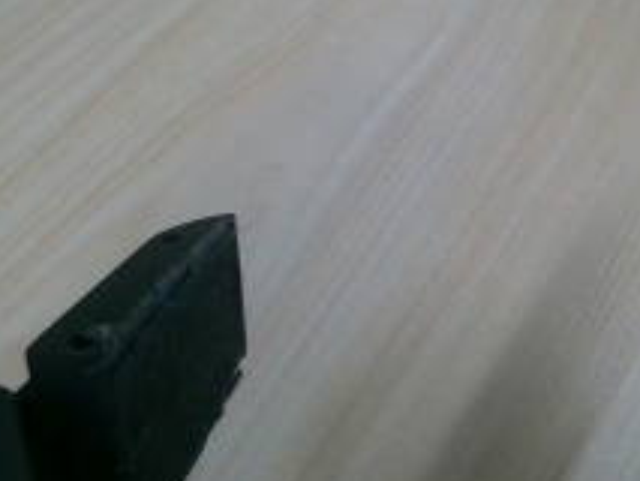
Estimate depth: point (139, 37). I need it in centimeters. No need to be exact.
roughly 18 centimeters

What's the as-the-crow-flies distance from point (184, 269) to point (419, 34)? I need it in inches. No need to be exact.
roughly 4 inches

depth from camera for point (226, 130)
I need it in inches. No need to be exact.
roughly 7 inches

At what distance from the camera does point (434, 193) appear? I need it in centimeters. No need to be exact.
roughly 15 centimeters

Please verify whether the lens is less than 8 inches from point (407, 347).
yes

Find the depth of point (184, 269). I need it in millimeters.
roughly 85 millimeters

